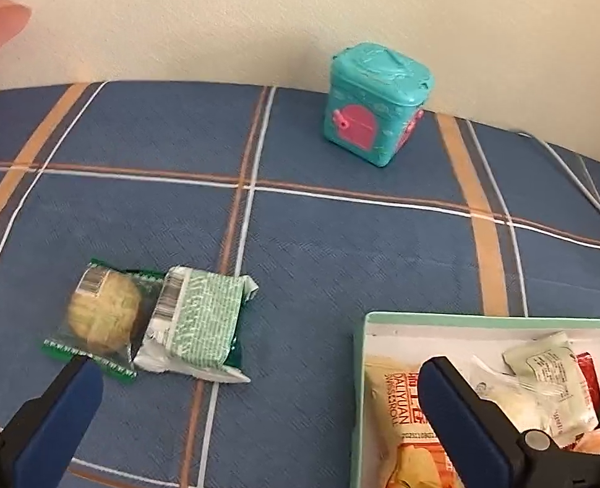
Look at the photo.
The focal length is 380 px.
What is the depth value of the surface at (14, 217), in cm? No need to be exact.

Roughly 26 cm from the viewpoint.

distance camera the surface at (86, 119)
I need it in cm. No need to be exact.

Approximately 33 cm.

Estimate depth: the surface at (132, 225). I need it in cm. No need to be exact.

27 cm, roughly.

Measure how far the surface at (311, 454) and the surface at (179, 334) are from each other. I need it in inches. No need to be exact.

Somewhere around 4 in.

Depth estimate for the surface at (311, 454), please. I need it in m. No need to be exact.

Its depth is about 0.20 m.

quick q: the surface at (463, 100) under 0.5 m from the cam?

Yes.

